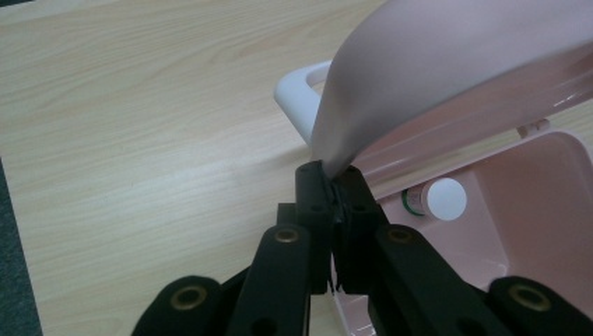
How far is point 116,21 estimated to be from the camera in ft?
1.07

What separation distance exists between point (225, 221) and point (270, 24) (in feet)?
0.74

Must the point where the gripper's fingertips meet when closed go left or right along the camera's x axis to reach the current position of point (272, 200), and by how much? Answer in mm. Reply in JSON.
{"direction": "left", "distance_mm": 36}

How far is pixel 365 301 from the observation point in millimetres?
321

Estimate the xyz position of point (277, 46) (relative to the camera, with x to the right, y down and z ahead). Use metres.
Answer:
(-0.022, -0.136, 0.340)

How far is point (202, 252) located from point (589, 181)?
0.35 metres

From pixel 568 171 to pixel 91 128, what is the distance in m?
0.45

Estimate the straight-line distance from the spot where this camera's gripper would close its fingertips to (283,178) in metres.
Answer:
0.22

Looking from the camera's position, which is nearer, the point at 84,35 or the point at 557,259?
the point at 557,259

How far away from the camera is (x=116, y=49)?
32.2cm

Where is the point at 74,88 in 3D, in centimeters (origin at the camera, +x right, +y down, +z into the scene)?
(-23.2, -8.3, 31.4)

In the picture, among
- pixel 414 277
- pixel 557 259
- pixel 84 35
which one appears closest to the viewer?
pixel 414 277

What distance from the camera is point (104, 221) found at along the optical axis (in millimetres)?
306

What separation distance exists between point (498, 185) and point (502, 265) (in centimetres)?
9.4

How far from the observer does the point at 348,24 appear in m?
0.35

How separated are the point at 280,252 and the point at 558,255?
0.34m

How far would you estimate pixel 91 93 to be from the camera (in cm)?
31.6

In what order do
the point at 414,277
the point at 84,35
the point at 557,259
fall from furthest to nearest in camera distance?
the point at 84,35, the point at 557,259, the point at 414,277

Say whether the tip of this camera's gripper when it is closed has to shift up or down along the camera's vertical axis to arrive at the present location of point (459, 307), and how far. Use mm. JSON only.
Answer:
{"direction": "down", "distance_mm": 17}

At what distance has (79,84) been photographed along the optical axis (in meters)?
0.32

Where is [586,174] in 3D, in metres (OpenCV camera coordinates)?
(0.233, 0.005, 0.243)

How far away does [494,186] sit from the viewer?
0.33 m

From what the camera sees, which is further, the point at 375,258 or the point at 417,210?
the point at 417,210

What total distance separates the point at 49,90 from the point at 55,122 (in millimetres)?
35

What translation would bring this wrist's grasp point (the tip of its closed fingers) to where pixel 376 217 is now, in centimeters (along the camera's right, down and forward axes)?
(1.2, 0.6, -3.2)

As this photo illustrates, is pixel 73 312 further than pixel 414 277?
Yes

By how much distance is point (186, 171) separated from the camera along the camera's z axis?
31.9cm
